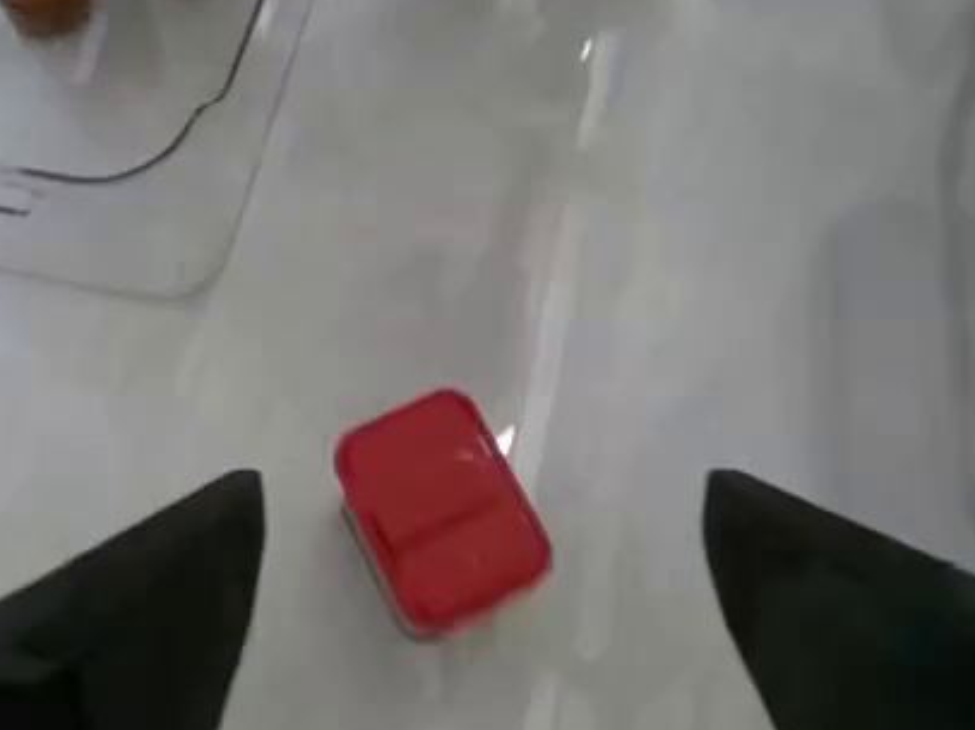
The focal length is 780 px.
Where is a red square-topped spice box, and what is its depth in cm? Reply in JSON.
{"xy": [440, 512], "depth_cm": 22.8}
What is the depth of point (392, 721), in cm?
28.3
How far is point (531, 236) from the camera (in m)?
0.36
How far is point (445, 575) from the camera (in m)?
0.22
